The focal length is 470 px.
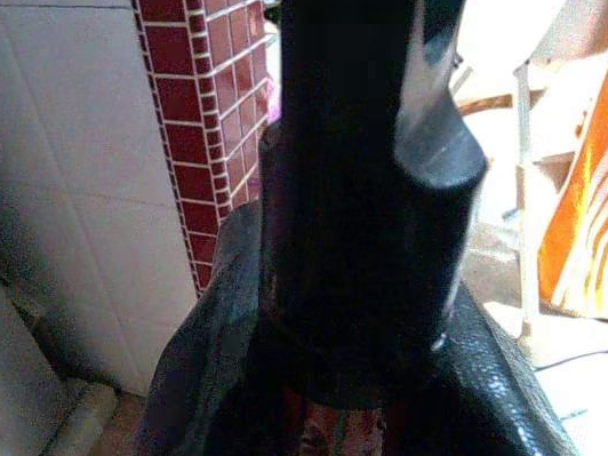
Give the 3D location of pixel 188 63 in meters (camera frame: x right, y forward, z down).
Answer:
(-0.112, 0.448, -0.160)

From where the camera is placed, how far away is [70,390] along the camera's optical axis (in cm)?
84.4

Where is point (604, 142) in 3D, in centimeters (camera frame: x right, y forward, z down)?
(54.7, 84.4, -15.6)

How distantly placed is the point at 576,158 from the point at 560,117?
9.8 centimetres

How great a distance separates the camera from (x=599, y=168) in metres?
0.870

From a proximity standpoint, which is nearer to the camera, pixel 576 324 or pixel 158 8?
pixel 158 8

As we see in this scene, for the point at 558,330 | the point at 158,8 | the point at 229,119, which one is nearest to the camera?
the point at 158,8

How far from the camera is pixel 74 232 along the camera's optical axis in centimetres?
67.1

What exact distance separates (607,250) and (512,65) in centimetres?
43.7

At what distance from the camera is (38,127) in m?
0.569

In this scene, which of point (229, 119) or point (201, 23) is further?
point (229, 119)

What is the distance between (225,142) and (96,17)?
0.174 metres

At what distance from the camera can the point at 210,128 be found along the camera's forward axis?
1.599ft

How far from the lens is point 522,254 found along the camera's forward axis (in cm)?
93.4

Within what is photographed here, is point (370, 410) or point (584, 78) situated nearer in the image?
point (370, 410)

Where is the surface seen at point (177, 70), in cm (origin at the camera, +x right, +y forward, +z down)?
(-12.4, 45.4, -15.6)

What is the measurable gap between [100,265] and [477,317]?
71.8 cm

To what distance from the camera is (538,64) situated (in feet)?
2.866

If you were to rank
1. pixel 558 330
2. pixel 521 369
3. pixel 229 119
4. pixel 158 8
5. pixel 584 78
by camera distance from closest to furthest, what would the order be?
pixel 521 369
pixel 158 8
pixel 229 119
pixel 584 78
pixel 558 330

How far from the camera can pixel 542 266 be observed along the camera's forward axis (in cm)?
98.9

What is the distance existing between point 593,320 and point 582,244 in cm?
19.5

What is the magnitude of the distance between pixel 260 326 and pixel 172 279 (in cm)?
62.5

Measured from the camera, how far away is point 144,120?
508mm
